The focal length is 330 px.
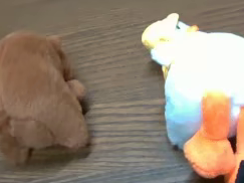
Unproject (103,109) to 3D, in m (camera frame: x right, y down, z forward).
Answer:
(-0.018, 0.016, 0.314)

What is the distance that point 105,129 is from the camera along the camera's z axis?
29.7 centimetres

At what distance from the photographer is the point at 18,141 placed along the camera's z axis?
264 mm

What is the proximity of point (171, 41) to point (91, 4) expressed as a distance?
18.8cm

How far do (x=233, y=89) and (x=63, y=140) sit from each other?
0.132 meters

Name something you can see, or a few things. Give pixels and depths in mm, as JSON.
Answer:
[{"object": "white duck plush", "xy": [211, 89], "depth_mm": 224}, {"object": "brown plush", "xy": [32, 96], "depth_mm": 241}]

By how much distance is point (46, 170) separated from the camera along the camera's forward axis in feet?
0.908

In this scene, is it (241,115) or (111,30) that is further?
(111,30)

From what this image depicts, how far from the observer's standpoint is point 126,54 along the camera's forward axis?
360 millimetres

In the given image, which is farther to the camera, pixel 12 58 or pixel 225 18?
pixel 225 18

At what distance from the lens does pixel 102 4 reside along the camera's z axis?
1.430 feet

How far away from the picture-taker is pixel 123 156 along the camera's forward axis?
277 millimetres

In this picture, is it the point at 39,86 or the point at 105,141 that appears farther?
the point at 105,141

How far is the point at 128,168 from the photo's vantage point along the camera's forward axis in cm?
27.0

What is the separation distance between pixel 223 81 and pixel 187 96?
25 millimetres

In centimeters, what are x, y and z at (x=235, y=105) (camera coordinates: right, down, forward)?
(7.4, 0.9, 23.0)

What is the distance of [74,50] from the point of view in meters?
0.379

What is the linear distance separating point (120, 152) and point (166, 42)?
0.103 m
